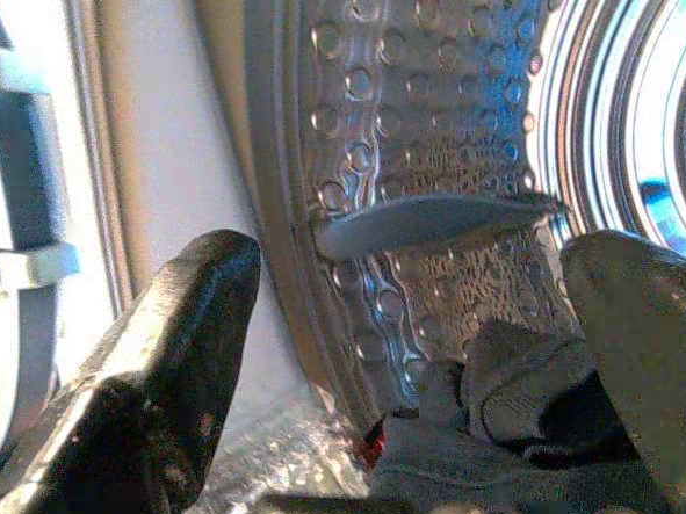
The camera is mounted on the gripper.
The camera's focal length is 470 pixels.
<question>Seen from the camera, which is farther off, the dark grey garment at 519,435 or the washer drum at 438,156? Answer in JSON.</question>
<answer>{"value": "washer drum"}</answer>
<question>How much distance separates the camera from the point at 481,135 (inches)? Answer in JSON.</question>
<answer>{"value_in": 19.4}</answer>
<question>Can you tell how far the point at 309,392 is from the camera (inches)? Answer in JSON.</question>
<answer>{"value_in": 10.5}</answer>
